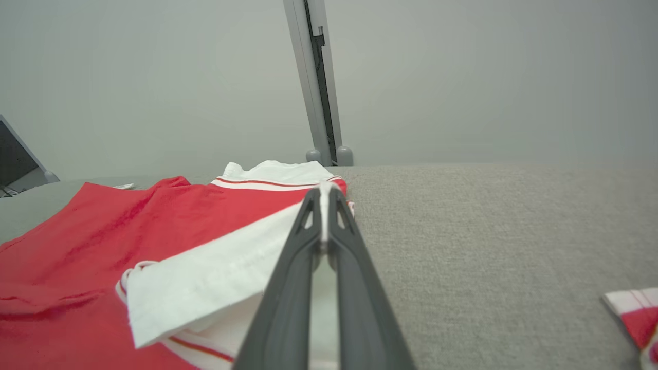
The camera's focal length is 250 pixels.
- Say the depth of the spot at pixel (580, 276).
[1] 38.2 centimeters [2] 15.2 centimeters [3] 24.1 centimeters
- 2
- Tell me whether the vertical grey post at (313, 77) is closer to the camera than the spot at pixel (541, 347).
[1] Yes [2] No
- 2
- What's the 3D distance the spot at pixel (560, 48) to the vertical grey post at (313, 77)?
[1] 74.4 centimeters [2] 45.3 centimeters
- 2
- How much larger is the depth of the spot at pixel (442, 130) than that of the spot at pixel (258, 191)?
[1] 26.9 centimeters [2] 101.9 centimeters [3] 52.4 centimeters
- 1
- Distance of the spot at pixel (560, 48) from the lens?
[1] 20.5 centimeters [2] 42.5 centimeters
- 2
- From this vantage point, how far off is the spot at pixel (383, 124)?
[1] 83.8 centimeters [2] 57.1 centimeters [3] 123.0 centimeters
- 2
